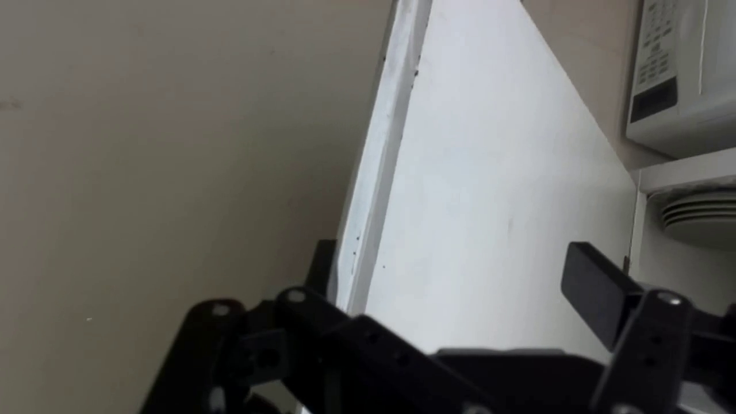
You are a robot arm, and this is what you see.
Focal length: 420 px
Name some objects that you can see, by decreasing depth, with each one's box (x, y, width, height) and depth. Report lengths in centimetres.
- white cabinet: [631, 149, 105, 165], 67.5 cm
- white plate: [664, 216, 72, 34], 59.4 cm
- white microwave: [626, 0, 110, 158], 58.7 cm

